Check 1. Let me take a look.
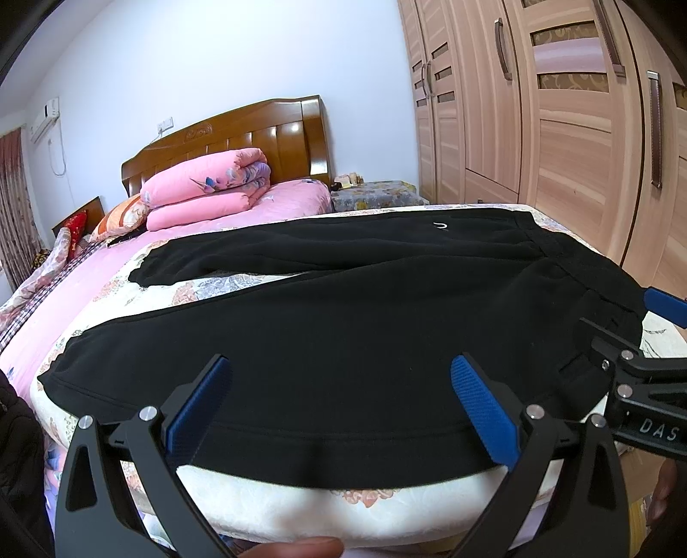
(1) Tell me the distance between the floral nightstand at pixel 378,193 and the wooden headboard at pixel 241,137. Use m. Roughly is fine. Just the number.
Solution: 1.0
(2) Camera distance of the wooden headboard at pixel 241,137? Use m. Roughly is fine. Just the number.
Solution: 1.5
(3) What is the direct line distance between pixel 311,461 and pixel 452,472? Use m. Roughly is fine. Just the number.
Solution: 0.1
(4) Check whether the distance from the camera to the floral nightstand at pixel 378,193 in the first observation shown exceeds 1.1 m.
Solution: Yes.
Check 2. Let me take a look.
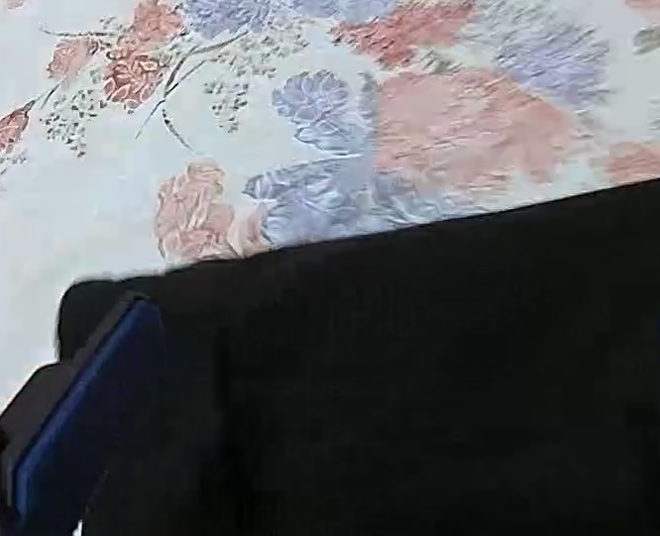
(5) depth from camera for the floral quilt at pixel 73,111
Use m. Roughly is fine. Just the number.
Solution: 0.3
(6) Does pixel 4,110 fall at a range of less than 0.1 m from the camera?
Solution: No.
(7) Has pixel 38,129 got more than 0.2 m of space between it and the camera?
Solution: Yes.
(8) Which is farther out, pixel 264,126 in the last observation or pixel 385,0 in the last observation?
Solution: pixel 385,0 in the last observation
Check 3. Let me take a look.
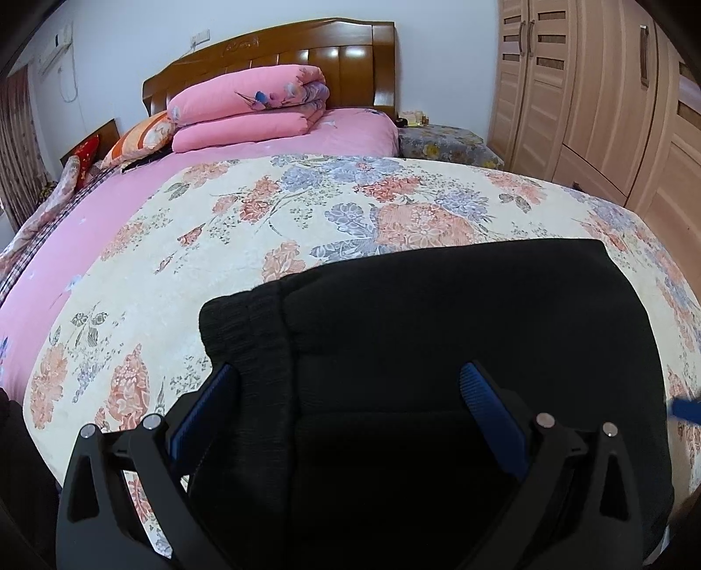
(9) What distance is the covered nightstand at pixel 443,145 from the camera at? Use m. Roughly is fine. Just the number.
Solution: 1.1
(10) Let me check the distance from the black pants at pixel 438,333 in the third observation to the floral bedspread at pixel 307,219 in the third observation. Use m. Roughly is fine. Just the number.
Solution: 0.2
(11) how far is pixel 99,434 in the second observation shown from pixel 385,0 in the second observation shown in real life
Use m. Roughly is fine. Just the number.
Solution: 0.4
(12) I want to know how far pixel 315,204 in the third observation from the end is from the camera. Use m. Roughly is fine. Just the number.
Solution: 1.2
